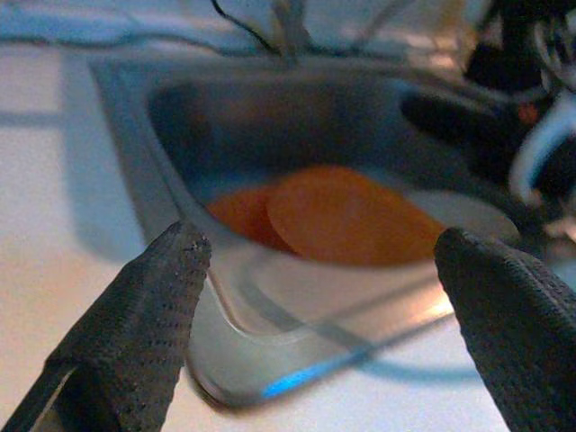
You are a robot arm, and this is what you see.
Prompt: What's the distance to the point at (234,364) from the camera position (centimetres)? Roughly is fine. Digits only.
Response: 14

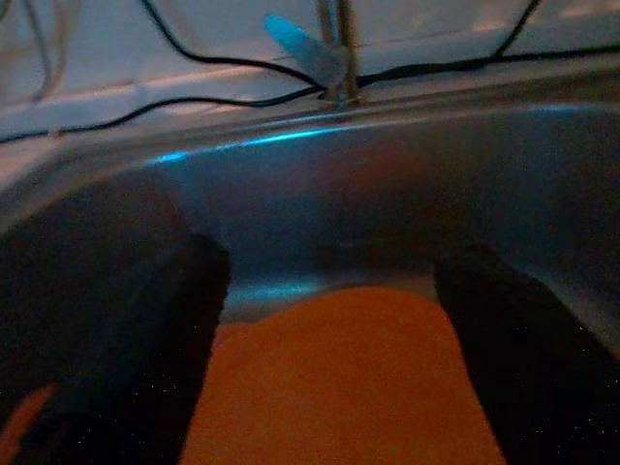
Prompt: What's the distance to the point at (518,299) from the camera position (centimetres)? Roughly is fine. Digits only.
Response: 7

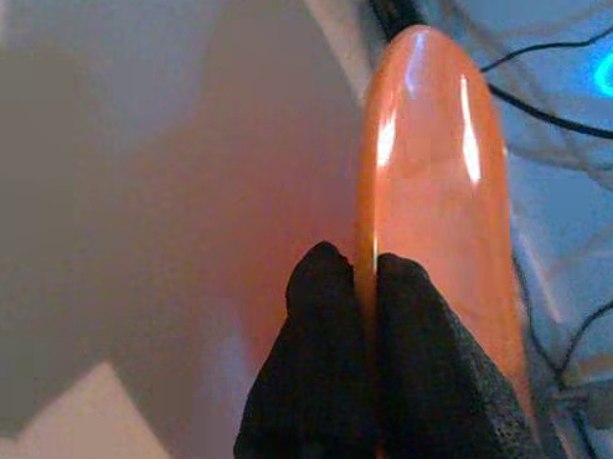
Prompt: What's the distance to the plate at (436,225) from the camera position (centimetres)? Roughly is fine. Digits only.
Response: 18

